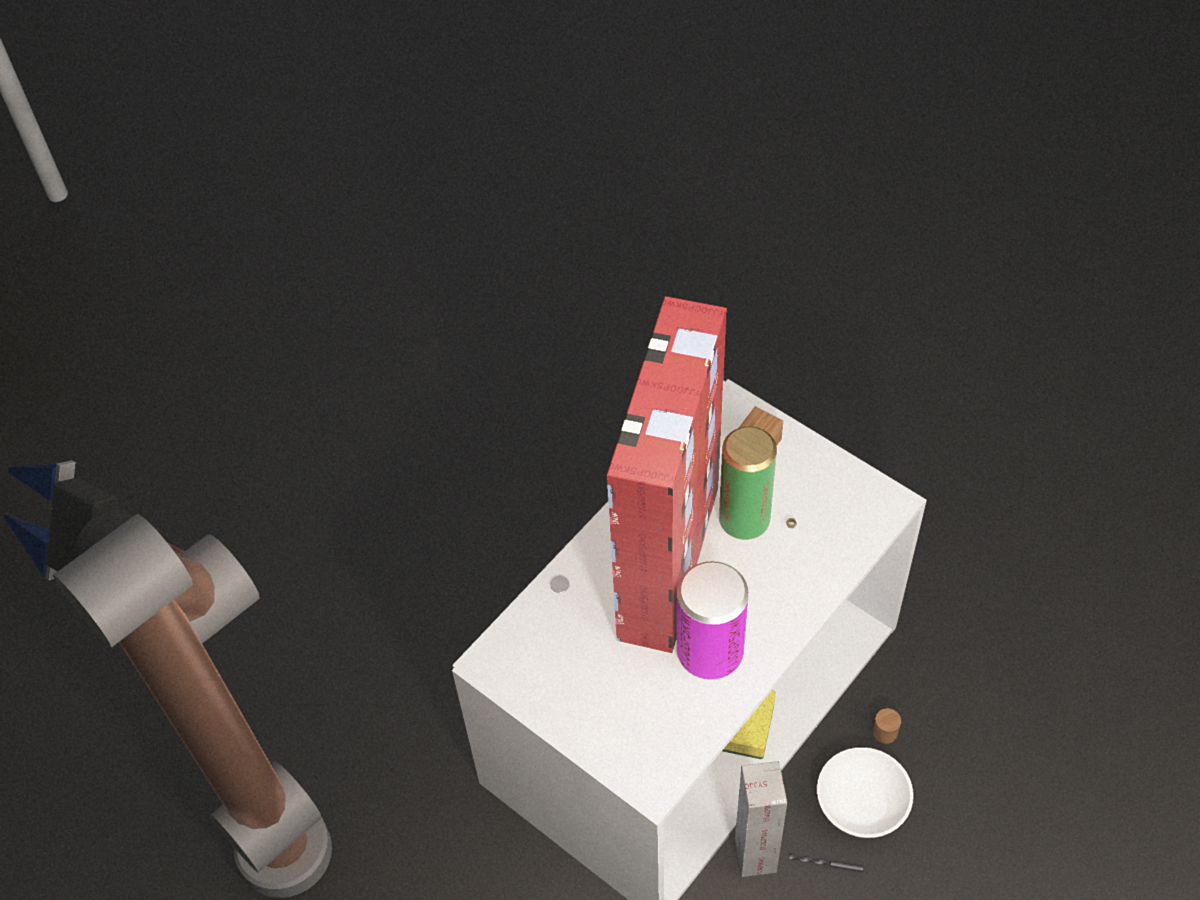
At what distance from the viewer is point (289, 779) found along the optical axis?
66.23 inches

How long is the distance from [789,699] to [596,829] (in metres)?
0.325

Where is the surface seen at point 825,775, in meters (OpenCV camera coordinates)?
(0.247, 0.357, 1.789)

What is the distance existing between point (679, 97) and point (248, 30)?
2.267 feet

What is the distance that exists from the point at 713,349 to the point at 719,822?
605mm

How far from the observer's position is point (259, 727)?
187.5 cm

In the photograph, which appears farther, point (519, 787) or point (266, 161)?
point (266, 161)

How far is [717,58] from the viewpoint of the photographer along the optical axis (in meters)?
2.477

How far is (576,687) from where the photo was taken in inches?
62.32

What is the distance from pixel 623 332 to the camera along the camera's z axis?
218.4 centimetres

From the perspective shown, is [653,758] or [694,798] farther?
[694,798]

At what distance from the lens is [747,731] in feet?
5.925

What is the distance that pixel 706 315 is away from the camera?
1.458 meters

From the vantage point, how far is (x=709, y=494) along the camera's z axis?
1636 mm

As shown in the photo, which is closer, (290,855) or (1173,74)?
(290,855)

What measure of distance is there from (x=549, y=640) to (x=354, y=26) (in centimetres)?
130.6

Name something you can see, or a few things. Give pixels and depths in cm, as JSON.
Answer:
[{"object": "can", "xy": [711, 619], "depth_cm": 148.3}]

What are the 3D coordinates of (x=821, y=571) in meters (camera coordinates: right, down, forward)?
(0.223, 0.123, 1.646)
